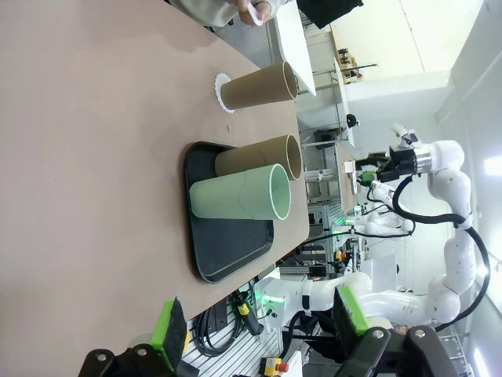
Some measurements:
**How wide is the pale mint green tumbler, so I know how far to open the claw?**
Maybe 7.3 cm.

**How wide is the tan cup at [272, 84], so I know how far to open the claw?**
Maybe 6.9 cm.

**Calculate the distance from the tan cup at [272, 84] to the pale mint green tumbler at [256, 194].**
Roughly 25.9 cm.

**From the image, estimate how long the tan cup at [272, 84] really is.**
close to 16.9 cm

